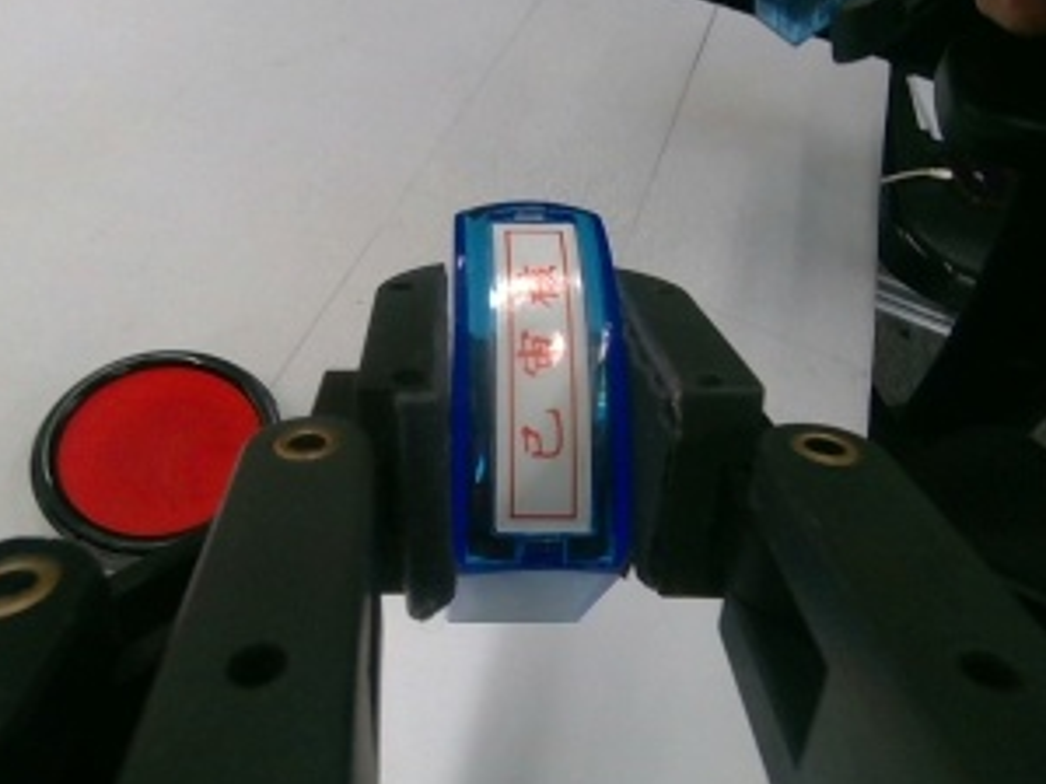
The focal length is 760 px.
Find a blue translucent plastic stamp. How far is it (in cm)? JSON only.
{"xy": [540, 435], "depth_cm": 9.3}
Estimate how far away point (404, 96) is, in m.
0.347
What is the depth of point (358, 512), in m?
0.068
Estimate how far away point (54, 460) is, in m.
0.208
